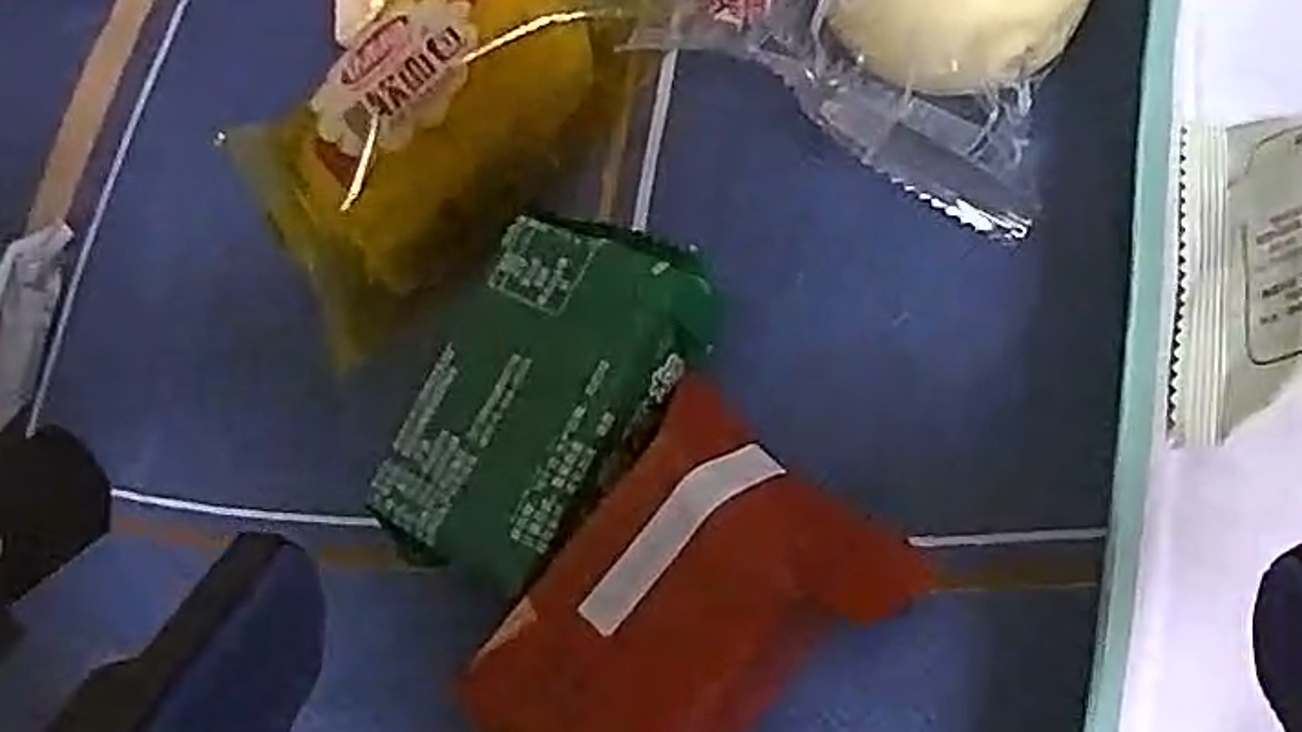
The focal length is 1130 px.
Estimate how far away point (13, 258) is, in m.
0.280
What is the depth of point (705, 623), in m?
0.174
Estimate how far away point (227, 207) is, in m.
0.296
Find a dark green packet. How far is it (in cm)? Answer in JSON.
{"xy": [561, 356], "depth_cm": 20.8}
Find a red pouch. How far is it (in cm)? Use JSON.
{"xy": [714, 563], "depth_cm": 17.9}
